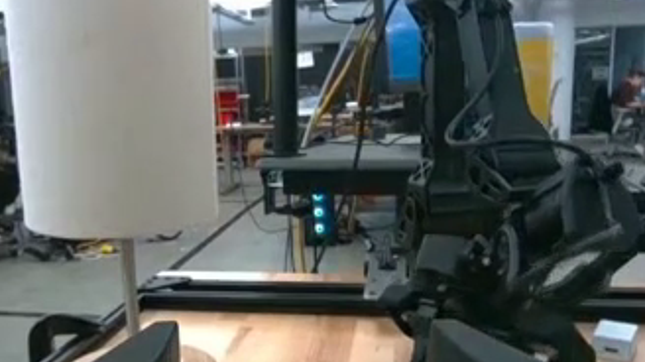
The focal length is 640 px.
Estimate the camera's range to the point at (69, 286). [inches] 136.9 inches
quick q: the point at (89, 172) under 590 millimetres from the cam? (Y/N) Y
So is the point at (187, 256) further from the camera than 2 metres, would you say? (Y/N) Y
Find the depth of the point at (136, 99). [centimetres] 43.6 centimetres
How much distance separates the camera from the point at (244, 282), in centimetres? 83.9 centimetres
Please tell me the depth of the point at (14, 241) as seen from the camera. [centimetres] 404.0 centimetres
